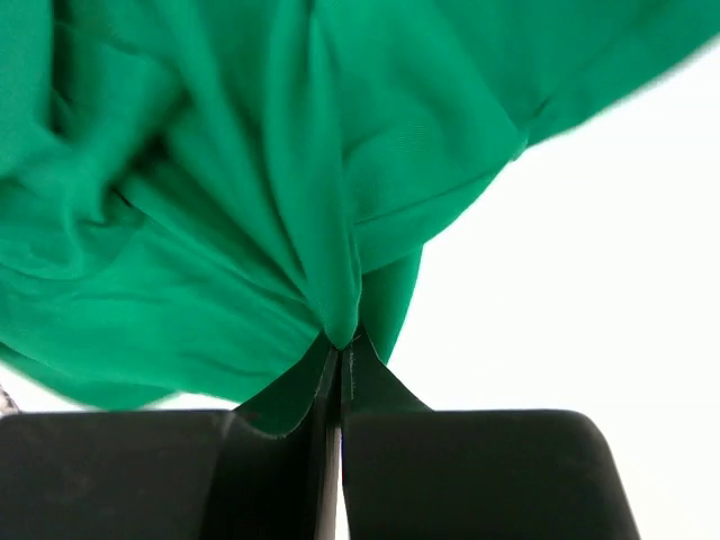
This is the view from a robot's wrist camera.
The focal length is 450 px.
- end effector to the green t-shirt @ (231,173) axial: 5.1 cm.
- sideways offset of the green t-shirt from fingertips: Left: 4.3 cm.
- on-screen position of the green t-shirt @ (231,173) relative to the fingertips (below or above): Above.
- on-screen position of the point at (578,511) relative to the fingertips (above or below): Below.
